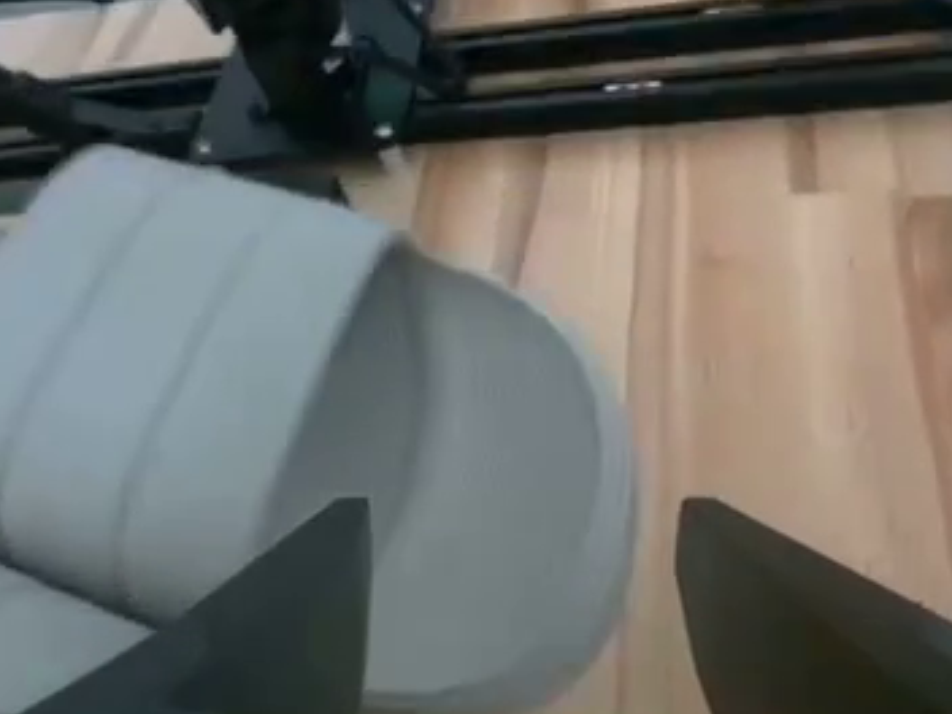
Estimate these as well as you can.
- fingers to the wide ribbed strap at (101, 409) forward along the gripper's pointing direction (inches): 2
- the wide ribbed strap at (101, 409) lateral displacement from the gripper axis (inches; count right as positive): -3
